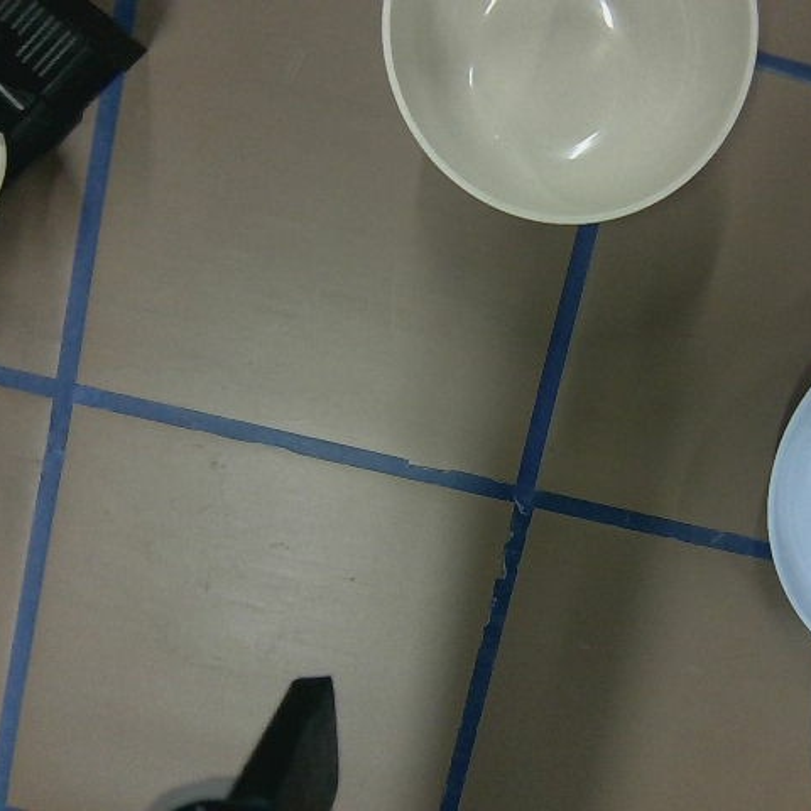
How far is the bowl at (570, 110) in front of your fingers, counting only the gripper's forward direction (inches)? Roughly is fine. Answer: 9 inches
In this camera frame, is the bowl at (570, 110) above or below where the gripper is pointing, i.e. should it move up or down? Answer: up
